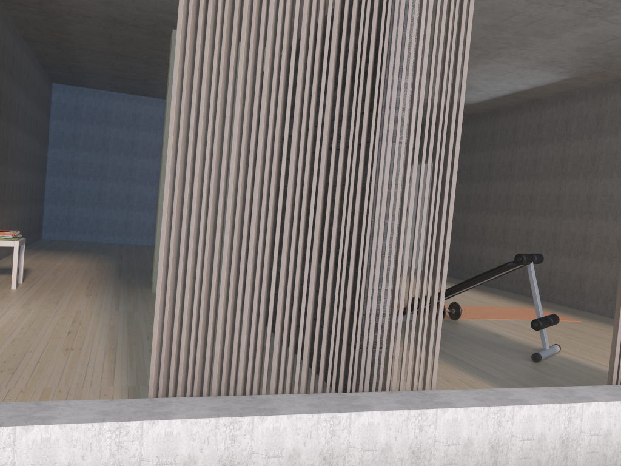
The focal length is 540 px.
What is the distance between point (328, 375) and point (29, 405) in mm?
983

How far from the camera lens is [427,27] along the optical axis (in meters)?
2.03

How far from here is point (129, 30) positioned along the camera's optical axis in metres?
6.06

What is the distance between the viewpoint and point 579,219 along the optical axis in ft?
22.1

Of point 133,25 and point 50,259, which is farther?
point 50,259

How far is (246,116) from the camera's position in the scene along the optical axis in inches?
71.8

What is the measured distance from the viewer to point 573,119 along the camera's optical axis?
6.95m

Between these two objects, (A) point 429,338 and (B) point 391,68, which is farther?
(A) point 429,338

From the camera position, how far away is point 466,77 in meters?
2.09

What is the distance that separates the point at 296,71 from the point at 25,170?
17.7ft

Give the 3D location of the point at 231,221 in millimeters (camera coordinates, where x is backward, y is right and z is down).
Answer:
(-1841, -271, -40)

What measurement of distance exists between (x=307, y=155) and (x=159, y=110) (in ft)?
29.2

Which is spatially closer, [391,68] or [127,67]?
[391,68]

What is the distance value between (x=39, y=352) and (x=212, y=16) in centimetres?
220

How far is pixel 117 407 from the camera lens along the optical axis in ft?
5.45

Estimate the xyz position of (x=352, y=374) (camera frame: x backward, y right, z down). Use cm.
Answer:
(-260, 20, 69)

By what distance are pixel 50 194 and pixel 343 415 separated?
924 cm

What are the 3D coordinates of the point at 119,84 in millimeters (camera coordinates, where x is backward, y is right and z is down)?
(-9122, -3235, -2515)

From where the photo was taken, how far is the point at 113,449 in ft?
5.11

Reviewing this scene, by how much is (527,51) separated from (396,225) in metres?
4.42

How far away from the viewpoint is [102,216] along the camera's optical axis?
9.91 m

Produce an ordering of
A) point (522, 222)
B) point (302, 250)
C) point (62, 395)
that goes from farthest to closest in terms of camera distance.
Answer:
point (522, 222) > point (62, 395) > point (302, 250)

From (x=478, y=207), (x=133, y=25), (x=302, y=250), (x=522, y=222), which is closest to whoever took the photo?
(x=302, y=250)
